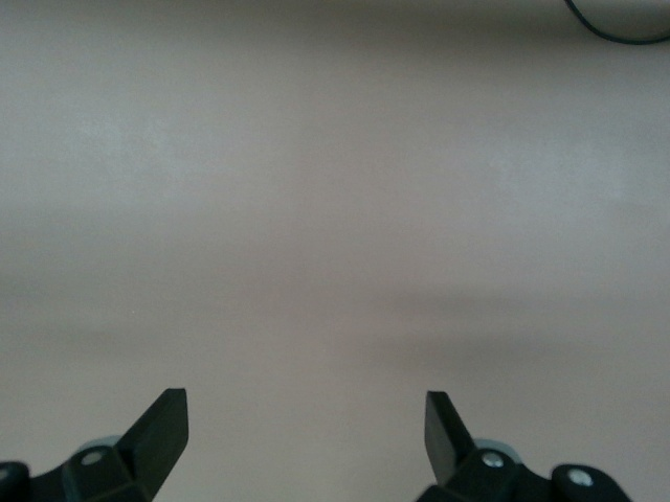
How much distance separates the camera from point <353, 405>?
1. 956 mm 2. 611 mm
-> 2.
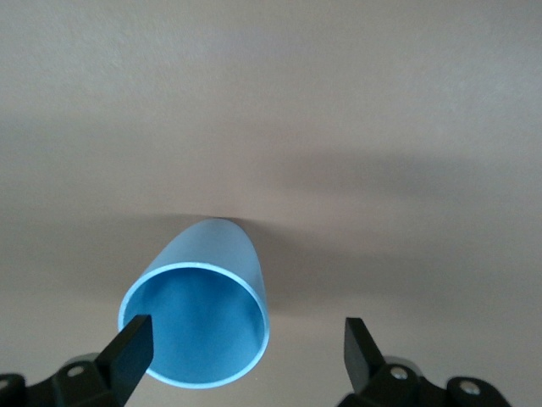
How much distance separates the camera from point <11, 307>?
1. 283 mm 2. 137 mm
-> 1.
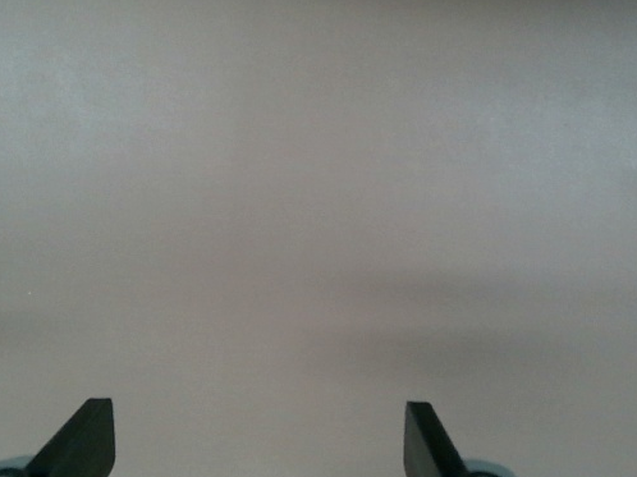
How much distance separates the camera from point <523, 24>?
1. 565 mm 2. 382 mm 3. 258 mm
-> 1.
